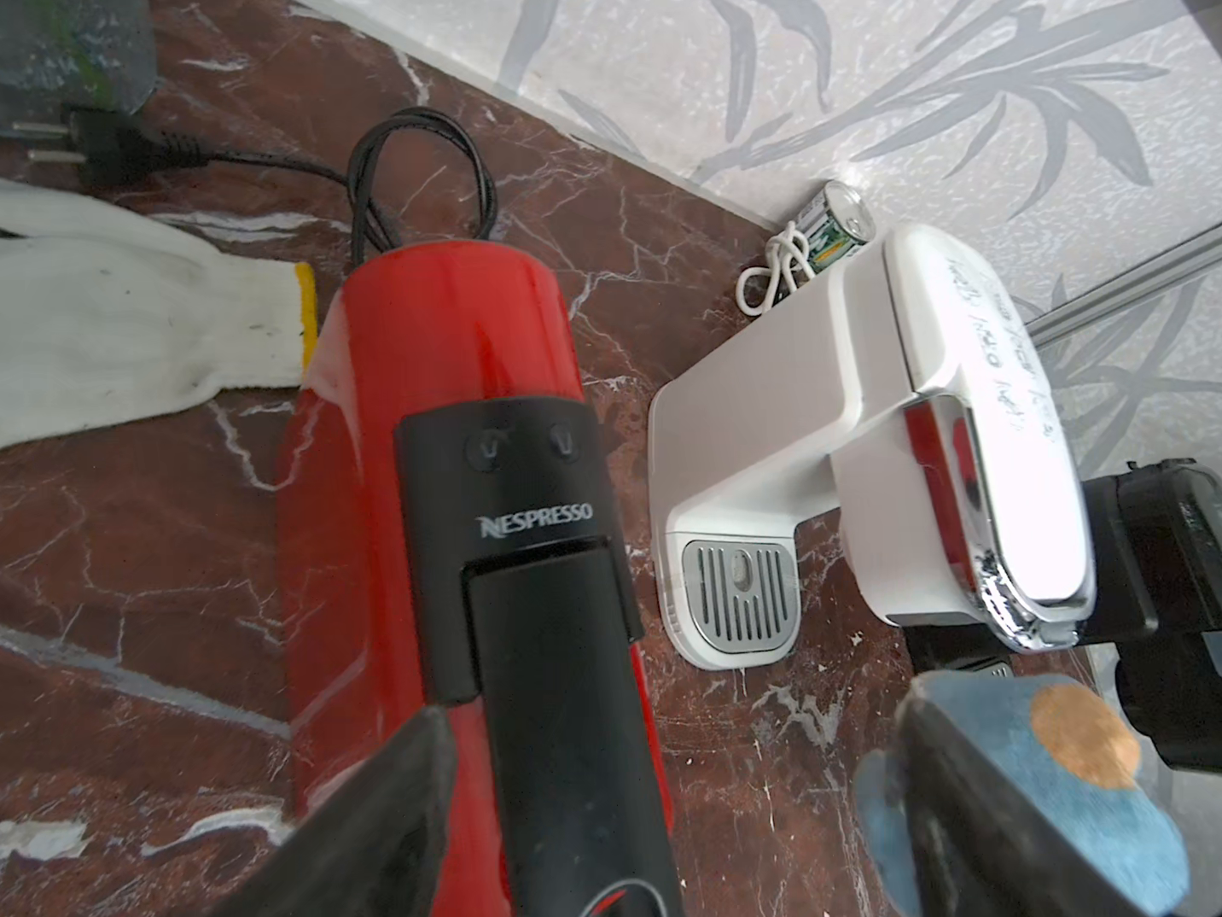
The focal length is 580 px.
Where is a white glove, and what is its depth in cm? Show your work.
Pixel: (56, 342)
Edge pixels: (36, 186), (97, 427)
Span in pixels = √((97 - 36)² + (427 - 186)²) = 249 px
True span ≈ 11.7 cm
Depth = focal length × true span / span in pixels = 580 × 11.7 / 249 = 27.3 cm
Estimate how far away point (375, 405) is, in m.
0.166
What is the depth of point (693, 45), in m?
0.494
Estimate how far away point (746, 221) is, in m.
0.613
